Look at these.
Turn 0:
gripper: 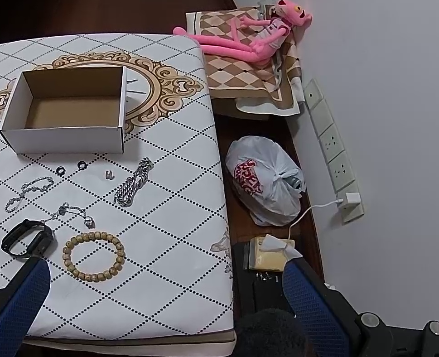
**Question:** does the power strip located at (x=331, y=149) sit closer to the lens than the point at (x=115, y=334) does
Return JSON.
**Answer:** {"value": false}

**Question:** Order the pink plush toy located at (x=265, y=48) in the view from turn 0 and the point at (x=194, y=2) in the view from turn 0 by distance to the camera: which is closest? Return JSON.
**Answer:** {"value": "pink plush toy located at (x=265, y=48) in the view from turn 0"}

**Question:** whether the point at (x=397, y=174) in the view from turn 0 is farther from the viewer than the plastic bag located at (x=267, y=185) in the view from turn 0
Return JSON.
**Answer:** {"value": false}

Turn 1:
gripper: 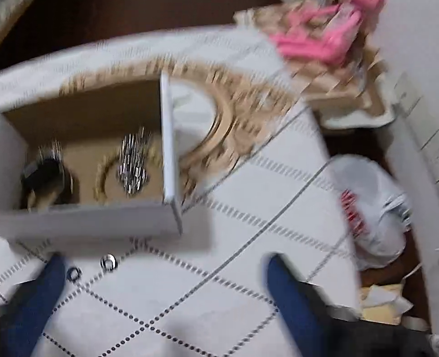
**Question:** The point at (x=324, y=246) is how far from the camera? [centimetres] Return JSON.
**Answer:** {"value_cm": 22.4}

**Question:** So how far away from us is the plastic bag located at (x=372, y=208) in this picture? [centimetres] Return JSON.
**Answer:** {"value_cm": 52.8}

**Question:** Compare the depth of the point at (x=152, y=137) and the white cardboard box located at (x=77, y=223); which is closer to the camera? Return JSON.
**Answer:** {"value": "white cardboard box located at (x=77, y=223)"}

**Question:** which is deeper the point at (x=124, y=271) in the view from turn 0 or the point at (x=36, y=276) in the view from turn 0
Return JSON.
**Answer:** {"value": "point at (x=124, y=271) in the view from turn 0"}

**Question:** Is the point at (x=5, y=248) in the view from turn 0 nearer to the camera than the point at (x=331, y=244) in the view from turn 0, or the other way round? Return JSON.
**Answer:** {"value": "point at (x=5, y=248) in the view from turn 0"}

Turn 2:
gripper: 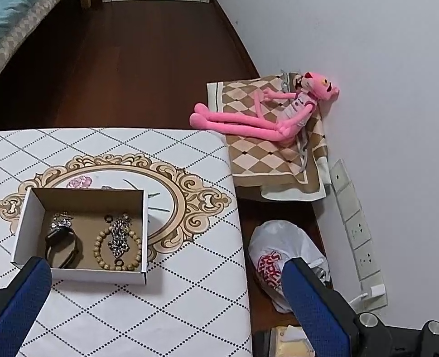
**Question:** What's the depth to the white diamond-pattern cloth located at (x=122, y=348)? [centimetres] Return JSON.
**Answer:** {"value_cm": 30.9}

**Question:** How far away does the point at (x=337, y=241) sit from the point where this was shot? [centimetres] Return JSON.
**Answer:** {"value_cm": 81.0}

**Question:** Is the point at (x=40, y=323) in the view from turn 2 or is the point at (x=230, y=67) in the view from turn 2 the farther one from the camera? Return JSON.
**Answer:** {"value": "point at (x=230, y=67) in the view from turn 2"}

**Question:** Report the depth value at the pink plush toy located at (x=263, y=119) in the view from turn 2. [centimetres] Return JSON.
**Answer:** {"value_cm": 92.9}

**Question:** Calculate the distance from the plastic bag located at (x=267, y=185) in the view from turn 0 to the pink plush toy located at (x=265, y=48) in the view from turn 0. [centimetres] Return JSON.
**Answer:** {"value_cm": 42.9}

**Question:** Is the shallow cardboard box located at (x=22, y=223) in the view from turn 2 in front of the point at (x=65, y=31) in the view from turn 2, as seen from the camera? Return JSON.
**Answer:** {"value": true}

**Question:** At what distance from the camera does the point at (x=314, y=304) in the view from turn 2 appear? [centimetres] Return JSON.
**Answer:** {"value_cm": 8.9}

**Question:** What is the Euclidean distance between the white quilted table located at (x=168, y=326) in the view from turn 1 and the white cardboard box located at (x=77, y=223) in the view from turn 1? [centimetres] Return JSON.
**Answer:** {"value_cm": 10.4}

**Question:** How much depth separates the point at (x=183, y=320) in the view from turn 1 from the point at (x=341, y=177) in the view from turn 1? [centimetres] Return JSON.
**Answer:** {"value_cm": 44.7}

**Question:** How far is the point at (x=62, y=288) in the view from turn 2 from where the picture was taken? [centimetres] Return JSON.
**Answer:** {"value_cm": 33.4}

